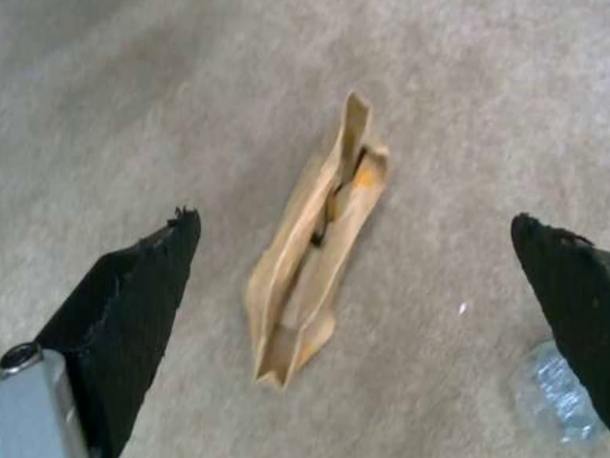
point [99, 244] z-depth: 340 millimetres
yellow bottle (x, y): No yellow bottle visible
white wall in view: No
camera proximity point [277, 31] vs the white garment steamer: Not in this picture
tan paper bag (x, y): [317, 245]
